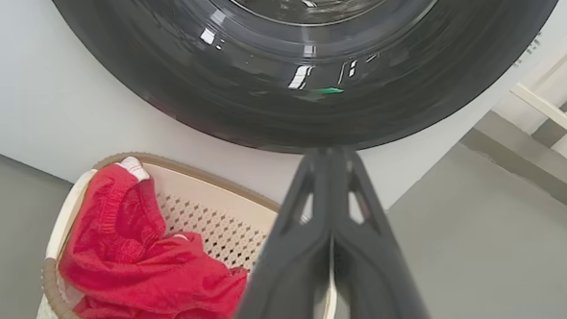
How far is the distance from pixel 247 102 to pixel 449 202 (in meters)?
0.897

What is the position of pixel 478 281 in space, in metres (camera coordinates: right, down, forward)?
(0.447, 0.280, 1.050)

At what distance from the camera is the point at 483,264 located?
1.110 meters

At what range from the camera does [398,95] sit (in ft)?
1.615

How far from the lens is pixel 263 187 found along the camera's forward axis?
636 millimetres

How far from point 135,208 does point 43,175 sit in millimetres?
195

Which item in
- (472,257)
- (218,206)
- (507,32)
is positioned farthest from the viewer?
(472,257)

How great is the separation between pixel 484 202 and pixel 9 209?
1205 mm

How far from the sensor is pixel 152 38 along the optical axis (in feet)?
1.555

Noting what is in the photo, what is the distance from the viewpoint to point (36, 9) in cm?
49.2

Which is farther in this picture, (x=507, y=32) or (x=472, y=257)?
(x=472, y=257)

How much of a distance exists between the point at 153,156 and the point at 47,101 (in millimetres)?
135

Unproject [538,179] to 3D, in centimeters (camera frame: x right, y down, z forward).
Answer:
(96.0, 8.0, 167.3)

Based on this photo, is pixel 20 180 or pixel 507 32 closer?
pixel 507 32

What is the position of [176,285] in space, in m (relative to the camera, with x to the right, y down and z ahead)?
(-0.101, 0.122, 0.475)

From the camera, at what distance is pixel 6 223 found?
1.960ft

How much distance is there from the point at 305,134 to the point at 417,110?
126 millimetres

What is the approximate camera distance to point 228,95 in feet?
1.661

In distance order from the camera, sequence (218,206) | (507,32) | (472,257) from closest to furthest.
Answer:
(507,32)
(218,206)
(472,257)

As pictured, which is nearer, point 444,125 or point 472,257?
point 444,125

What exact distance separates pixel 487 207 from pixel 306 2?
106.4cm

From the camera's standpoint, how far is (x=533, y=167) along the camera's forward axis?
64.58 inches

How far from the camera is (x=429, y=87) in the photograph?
1.577ft
